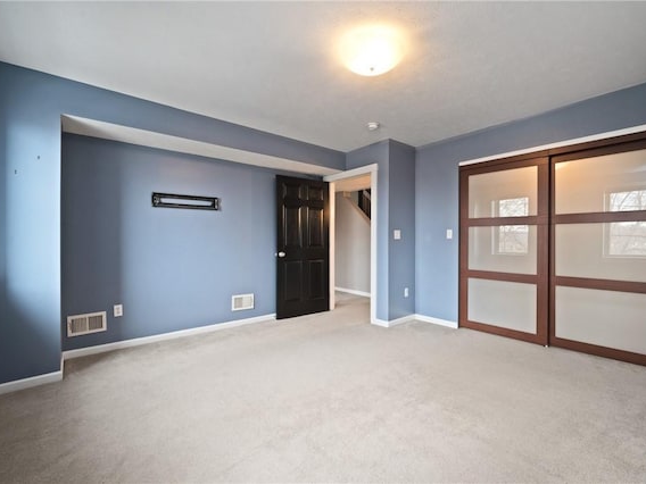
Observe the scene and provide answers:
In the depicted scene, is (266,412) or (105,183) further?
(105,183)

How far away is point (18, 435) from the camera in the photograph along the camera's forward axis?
192 centimetres

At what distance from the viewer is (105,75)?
2636mm

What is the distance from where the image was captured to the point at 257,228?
177 inches

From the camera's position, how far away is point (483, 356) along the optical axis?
3.09 metres

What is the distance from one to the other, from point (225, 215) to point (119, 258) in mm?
1276

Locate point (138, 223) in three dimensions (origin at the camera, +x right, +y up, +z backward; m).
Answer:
(-2.05, 0.21, -3.57)

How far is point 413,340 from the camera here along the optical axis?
11.8 feet

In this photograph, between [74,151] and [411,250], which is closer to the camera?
[74,151]

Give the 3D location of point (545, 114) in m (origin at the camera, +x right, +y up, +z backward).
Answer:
(2.39, 1.37, -3.29)

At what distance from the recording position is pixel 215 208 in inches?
161

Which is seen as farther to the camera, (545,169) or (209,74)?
(545,169)

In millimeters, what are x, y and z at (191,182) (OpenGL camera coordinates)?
(-1610, 736, -3923)

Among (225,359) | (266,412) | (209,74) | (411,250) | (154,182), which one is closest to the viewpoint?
(266,412)

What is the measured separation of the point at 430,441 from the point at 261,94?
3005 mm

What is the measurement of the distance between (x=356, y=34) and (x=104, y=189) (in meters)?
2.95

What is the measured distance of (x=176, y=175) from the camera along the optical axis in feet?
12.5

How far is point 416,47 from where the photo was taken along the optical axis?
2.18m

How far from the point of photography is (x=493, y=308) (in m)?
3.82

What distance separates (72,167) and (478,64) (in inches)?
151

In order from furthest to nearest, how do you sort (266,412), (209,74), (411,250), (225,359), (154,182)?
(411,250)
(154,182)
(225,359)
(209,74)
(266,412)

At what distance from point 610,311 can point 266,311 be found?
395 cm

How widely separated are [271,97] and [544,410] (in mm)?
3324
